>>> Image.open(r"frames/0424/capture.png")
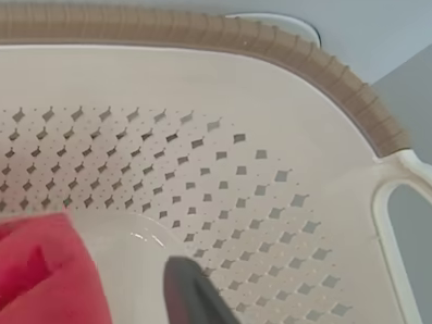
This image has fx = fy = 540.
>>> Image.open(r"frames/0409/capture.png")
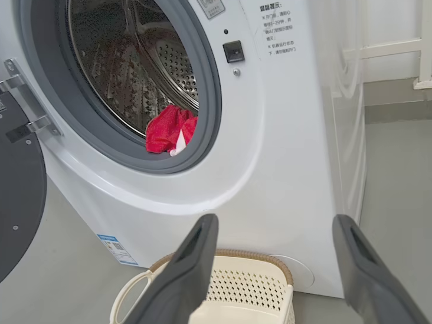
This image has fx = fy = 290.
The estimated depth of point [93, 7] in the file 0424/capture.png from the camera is 15.9 cm.
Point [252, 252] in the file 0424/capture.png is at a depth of 23.4 cm.
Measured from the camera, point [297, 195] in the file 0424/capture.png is 21.7 cm away.
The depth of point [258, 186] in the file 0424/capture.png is 22.3 cm.
